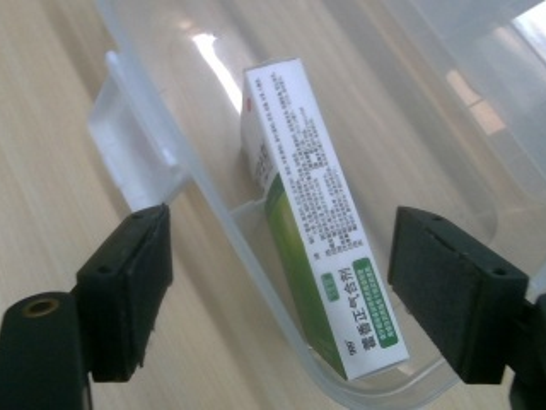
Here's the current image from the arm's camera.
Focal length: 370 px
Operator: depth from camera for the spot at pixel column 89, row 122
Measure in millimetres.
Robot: 199 mm.
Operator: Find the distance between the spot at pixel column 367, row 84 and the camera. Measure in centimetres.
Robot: 28.5 cm.
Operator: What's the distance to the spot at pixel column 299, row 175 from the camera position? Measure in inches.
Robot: 6.3 in.
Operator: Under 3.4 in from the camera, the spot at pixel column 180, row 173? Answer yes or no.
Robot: No.
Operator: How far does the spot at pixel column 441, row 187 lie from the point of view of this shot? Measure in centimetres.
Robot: 27.5 cm.
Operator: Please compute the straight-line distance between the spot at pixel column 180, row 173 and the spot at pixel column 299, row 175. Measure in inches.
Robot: 2.0 in.
